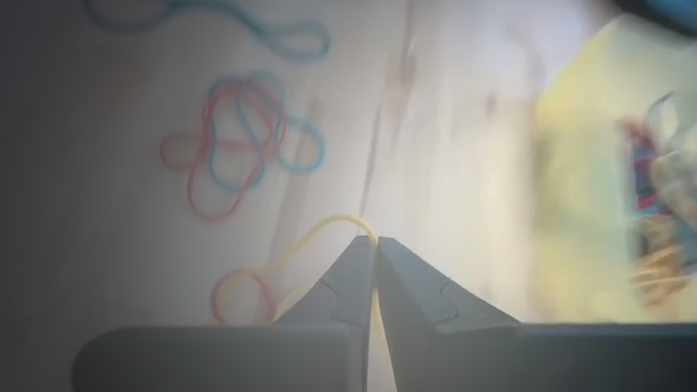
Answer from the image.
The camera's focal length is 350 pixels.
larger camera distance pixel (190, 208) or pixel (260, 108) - Pixel (260, 108)
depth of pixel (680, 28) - 0.329m
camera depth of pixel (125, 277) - 0.164m
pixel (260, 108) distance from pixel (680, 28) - 0.396m
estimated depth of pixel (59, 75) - 0.185m
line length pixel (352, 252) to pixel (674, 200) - 0.244m
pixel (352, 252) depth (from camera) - 0.092m
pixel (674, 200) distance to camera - 0.222m
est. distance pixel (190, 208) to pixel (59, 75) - 0.100m
